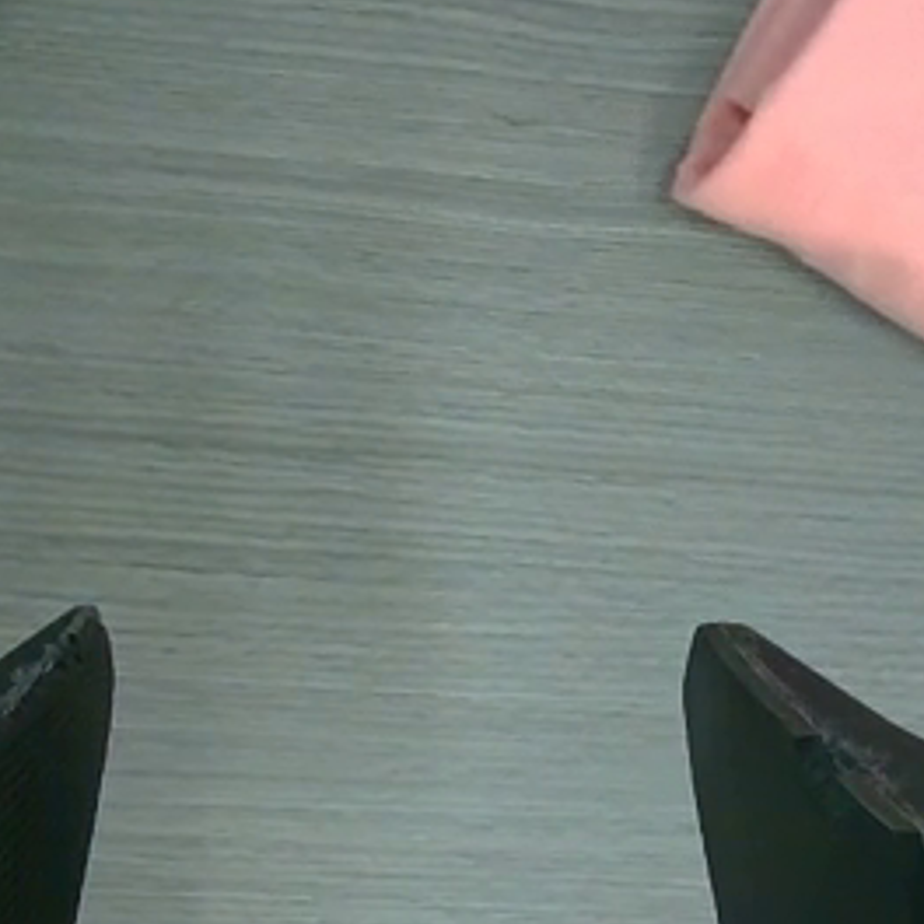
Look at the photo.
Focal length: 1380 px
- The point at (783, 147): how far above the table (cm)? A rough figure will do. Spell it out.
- four centimetres
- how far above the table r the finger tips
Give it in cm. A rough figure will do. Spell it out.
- nineteen centimetres
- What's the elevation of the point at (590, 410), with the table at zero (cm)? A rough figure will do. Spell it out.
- zero centimetres
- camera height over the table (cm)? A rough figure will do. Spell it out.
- thirty-four centimetres
